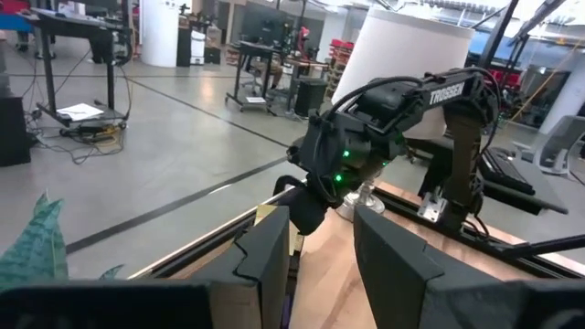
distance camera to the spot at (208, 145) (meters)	3.17
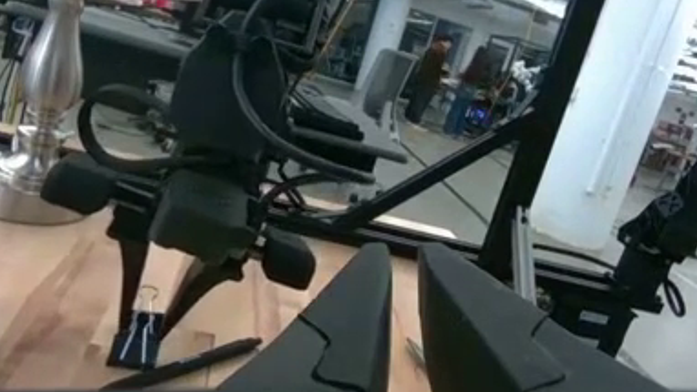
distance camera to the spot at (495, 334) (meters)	0.07
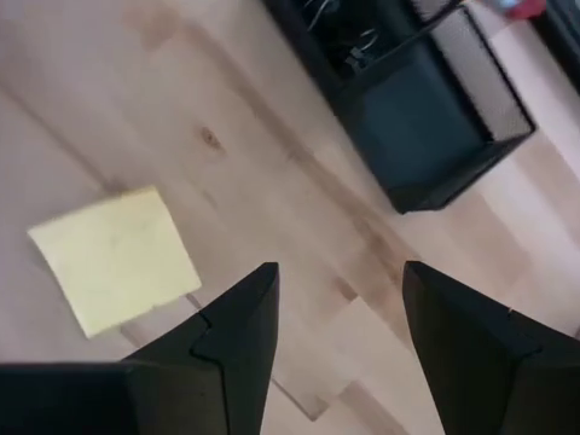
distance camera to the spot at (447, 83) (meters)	0.30
